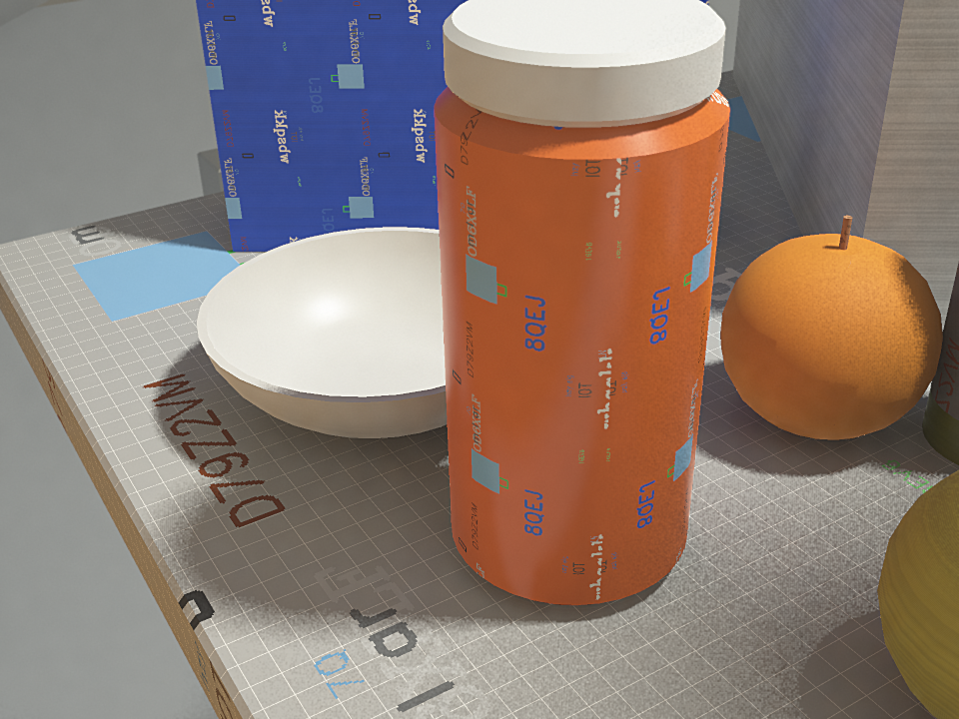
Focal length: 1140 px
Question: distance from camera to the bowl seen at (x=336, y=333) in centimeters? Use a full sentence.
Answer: Seen from the camera, the bowl seen at (x=336, y=333) lies at a depth of 41.4 cm.

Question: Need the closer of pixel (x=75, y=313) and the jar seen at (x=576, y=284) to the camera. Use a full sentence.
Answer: Out of pixel (x=75, y=313) and the jar seen at (x=576, y=284), closest to the camera is the jar seen at (x=576, y=284).

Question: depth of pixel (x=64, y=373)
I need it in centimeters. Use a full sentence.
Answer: In this image, the depth of pixel (x=64, y=373) is roughly 40.5 cm.

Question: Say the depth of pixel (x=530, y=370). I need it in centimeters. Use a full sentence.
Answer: From where the picture was taken, pixel (x=530, y=370) is about 25.8 cm away.

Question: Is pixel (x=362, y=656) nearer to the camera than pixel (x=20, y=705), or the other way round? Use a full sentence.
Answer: For pixel (x=20, y=705) versus pixel (x=362, y=656), closer to the camera is pixel (x=362, y=656).

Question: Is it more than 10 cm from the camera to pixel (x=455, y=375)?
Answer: Yes.

